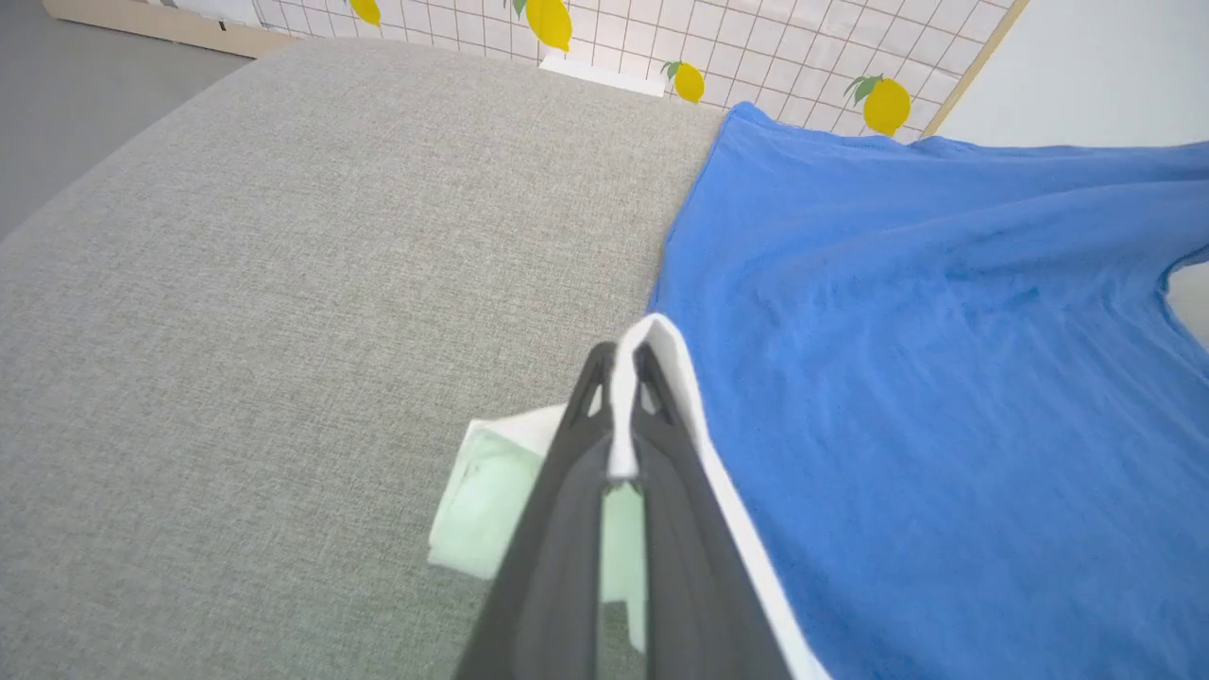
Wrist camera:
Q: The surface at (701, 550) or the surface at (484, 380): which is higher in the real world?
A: the surface at (701, 550)
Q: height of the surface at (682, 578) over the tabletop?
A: 4in
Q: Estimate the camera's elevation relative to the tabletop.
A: 6in
